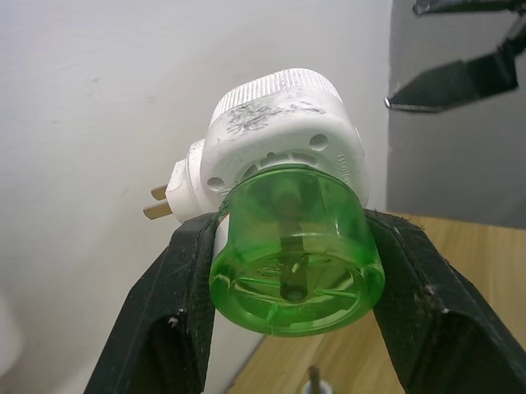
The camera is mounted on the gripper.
The small green bottle at (297, 271) measures 3.8 centimetres across.
The distance from the camera to the small green bottle at (297, 271) comes out to 7.1 centimetres.
